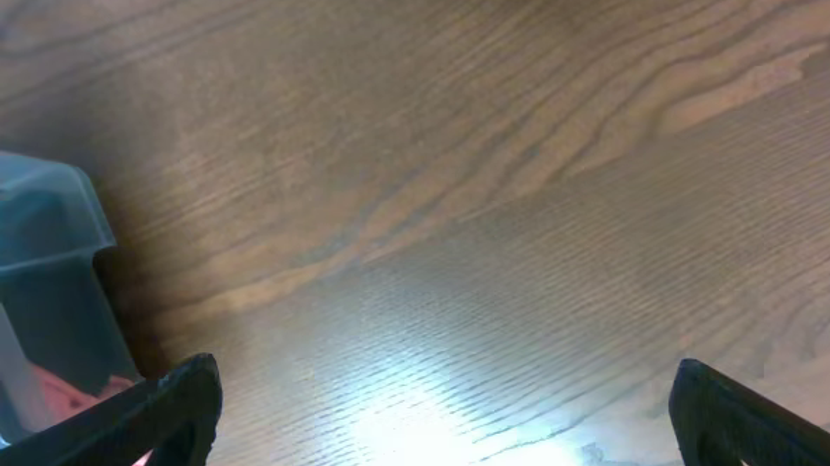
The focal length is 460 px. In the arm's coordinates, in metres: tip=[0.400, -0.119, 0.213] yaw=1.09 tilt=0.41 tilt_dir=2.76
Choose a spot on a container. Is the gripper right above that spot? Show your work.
Container: at (49, 273)
Where the gripper would land: (461, 269)
Gap right in the image: about -0.252 m
Gap up in the image: about 0.001 m
Image right, in the arm's axes = (cos(yaw), sin(yaw)) = (cos(1.09), sin(1.09)) = (0.462, 0.887)
Image up, in the arm's axes = (-sin(yaw), cos(yaw)) = (-0.887, 0.462)
Move = gap right * image right + gap up * image up = -0.252 * (0.462, 0.887) + 0.001 * (-0.887, 0.462) = (-0.117, -0.223) m
Target = tip + move = (0.400, -0.119) + (-0.117, -0.223) = (0.283, -0.342) m
Length of the move = sqrt((-0.117)^2 + (-0.223)^2) = 0.252 m
Lined up (within 0.02 m)? 0.252 >= 0.02, so no
